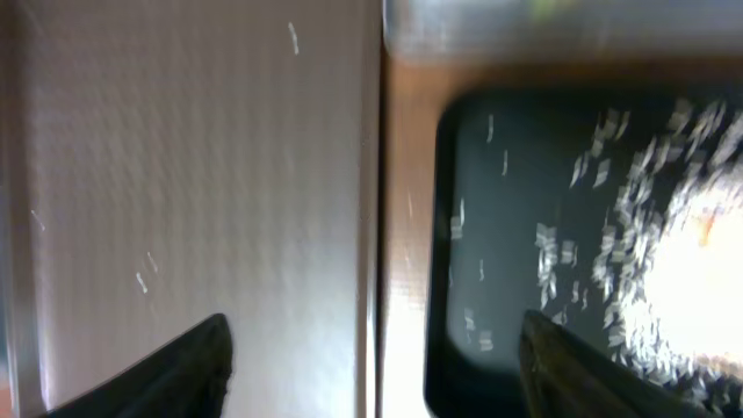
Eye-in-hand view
I'm aiming for the black tray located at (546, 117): left or right from here?
right
the depth at the black tray in centimeters? Just the number.
21.2
